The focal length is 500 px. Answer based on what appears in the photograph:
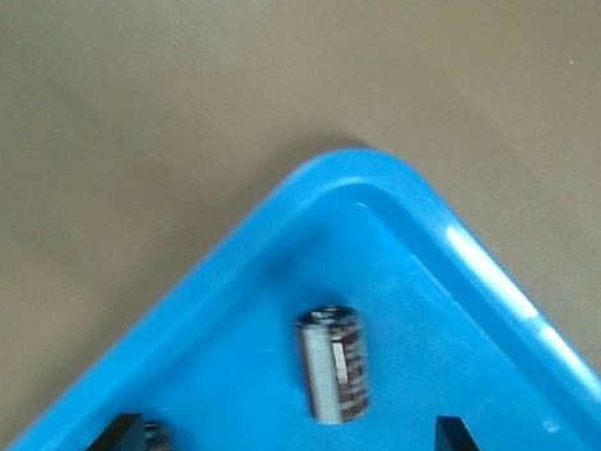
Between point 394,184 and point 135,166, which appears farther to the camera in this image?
point 135,166

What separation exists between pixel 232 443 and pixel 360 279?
0.108m

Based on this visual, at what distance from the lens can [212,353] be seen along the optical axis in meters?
0.241

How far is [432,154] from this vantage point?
22.4cm

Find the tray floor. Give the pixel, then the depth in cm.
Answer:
[419, 326], 23.3 cm

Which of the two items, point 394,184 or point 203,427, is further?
point 203,427

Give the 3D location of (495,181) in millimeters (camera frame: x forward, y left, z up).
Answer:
(223, -89, 20)

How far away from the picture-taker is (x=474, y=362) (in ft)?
0.765

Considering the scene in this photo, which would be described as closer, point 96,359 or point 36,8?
point 36,8

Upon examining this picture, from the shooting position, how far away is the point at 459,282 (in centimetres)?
21.0

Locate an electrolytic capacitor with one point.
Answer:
[332,363]

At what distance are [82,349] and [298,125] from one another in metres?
0.155

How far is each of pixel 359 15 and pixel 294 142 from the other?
6.1 centimetres

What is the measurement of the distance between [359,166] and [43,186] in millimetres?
150

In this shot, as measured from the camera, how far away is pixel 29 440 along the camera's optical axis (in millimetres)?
222

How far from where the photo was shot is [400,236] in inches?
8.89

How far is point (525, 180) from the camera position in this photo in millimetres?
222

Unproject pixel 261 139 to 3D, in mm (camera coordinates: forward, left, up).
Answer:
(228, 17, 39)

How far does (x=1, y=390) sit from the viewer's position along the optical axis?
0.255 m
